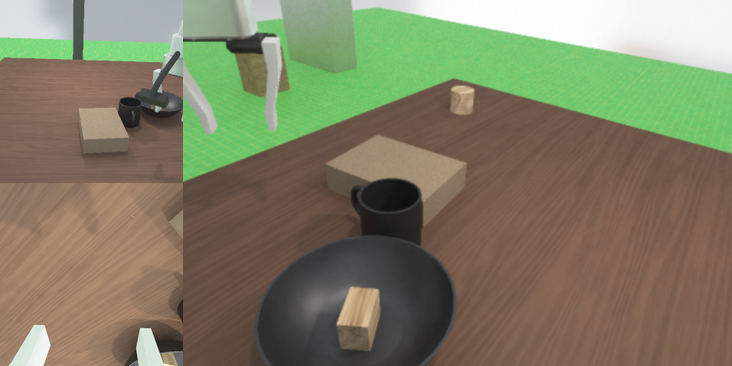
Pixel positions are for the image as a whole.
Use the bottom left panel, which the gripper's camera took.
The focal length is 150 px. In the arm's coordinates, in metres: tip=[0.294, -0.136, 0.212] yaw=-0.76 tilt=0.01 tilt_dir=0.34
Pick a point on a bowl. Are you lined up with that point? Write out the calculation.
Bowl: at (178, 356)
Going straight down, the gripper lands at: (101, 255)
Error right in the image ≈ 0.177 m
Error up in the image ≈ -0.247 m
Image right, in the arm's axes = (cos(yaw), sin(yaw)) = (cos(-0.76), sin(-0.76)) = (0.725, -0.689)
Image up, in the arm's axes = (-sin(yaw), cos(yaw)) = (0.689, 0.725)
Move = error right × image right + error up × image up = 0.177 × (0.725, -0.689) + (-0.247) × (0.689, 0.725) = (-0.042, -0.301) m
Target = tip + move = (0.294, -0.136) + (-0.042, -0.301) = (0.252, -0.437) m
Length of the move = √((-0.042)² + (-0.301)²) = 0.304 m
Lined up (within 0.02 m)? 0.304 ≥ 0.02, so no
